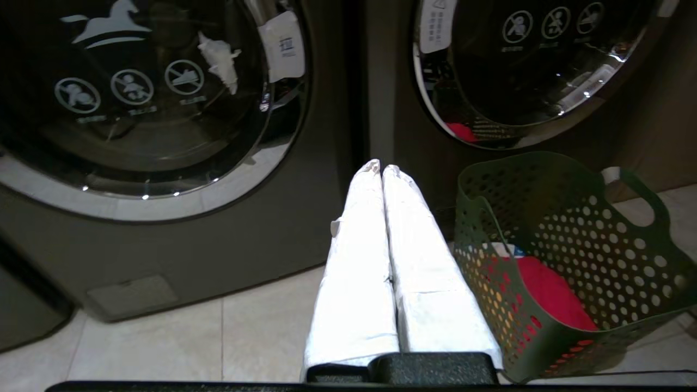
Q: Need to know the nearer one: the point at x=212, y=218 or the point at x=556, y=368.
1) the point at x=556, y=368
2) the point at x=212, y=218
A: 1) the point at x=556, y=368
Q: What's the additional depth of the point at x=672, y=23 compared with the point at x=334, y=28?
1) 12.2 centimeters
2) 18.4 centimeters
3) 8.1 centimeters
A: 1) 12.2 centimeters
Q: How far does the point at x=117, y=17 lie from the point of view of this shot?
1) 101.4 centimeters
2) 21.6 centimeters
3) 46.8 centimeters
A: 3) 46.8 centimeters
